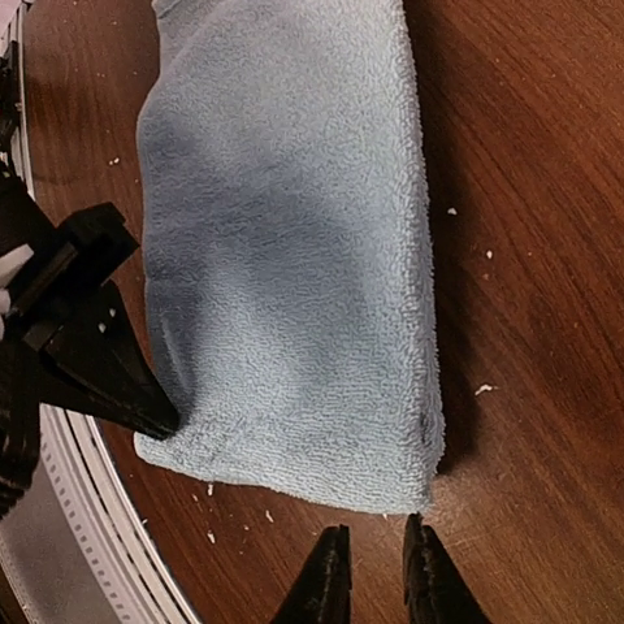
Compute the distance between the fingertips and the towel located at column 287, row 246. Answer in meters. Round it. Just the number.
Answer: 0.12
